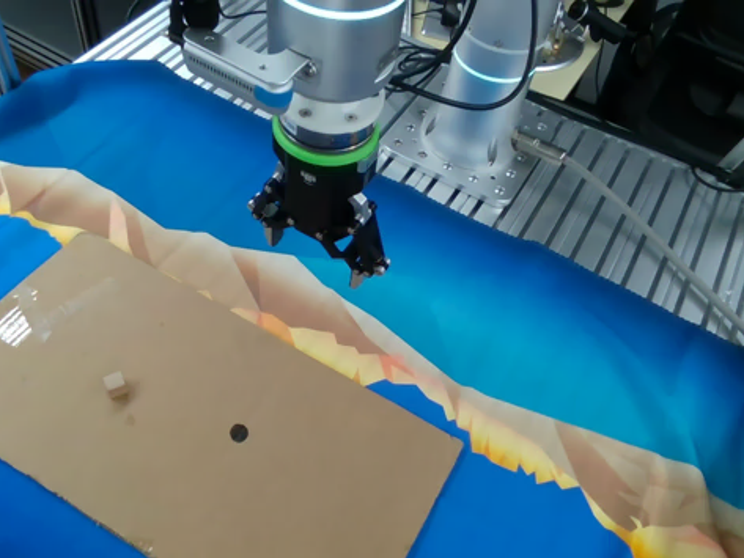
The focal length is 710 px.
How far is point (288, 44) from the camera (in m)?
0.495
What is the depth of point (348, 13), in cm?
47.3
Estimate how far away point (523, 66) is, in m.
1.005
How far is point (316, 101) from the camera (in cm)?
52.2
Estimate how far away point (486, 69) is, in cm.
100.7
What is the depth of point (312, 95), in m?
0.518
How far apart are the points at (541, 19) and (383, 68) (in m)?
0.523
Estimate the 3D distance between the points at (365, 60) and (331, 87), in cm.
3.2
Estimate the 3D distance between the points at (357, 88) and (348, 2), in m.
0.072
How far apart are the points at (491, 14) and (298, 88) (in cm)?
52.8
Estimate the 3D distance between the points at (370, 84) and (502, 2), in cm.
49.9
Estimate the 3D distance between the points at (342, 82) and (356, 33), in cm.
3.6
